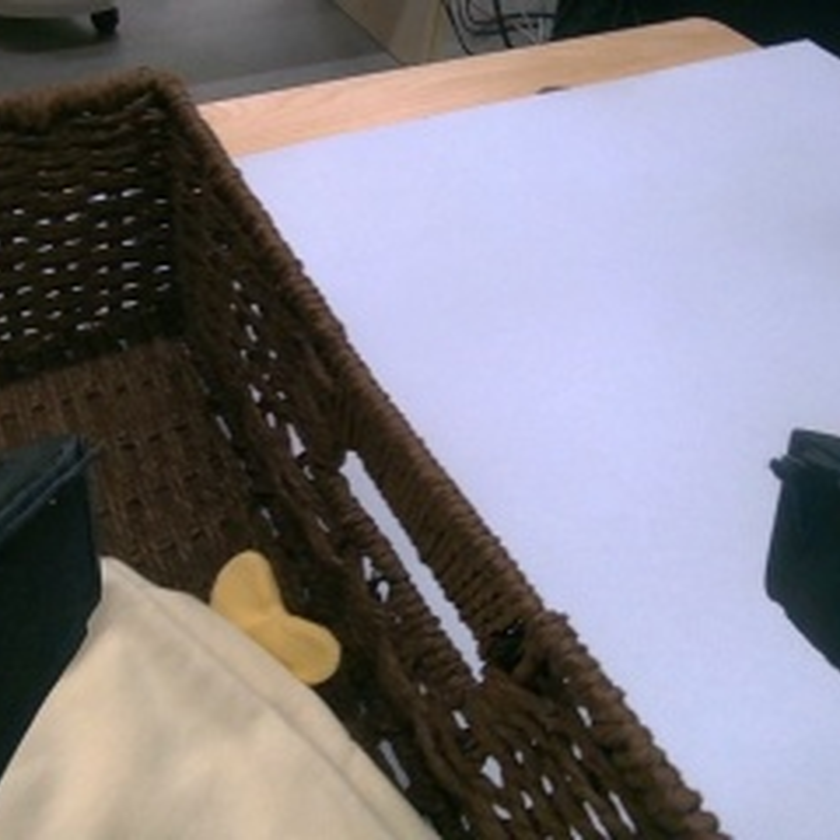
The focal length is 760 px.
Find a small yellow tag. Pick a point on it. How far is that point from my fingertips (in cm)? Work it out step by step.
Where the fingertips would meet: at (418, 470), depth ≈ 11.4 cm
Small yellow tag: at (295, 638), depth ≈ 22.6 cm
Forward = object depth - fingertip depth = 22.6 - 11.4 = 11.2 cm
Right of the fingertips ≈ -2.7 cm
Down from the fingertips ≈ 5.7 cm
Straight-line distance = √(forward² + right² + down²) = √(11.2² + (-2.7)² + 5.7²) = 12.9 cm
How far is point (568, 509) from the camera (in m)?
0.32
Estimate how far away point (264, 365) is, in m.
0.25
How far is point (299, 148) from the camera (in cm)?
46.2
